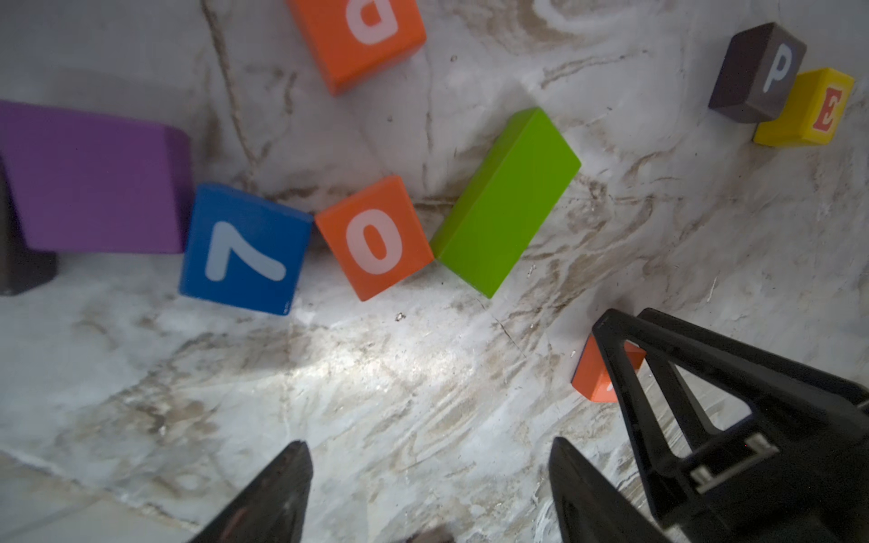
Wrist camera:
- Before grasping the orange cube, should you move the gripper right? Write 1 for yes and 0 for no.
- 0
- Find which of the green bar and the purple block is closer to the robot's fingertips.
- the green bar
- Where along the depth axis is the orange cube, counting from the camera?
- ~8.0 cm
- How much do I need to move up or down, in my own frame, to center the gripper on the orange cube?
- up: 10.5 cm
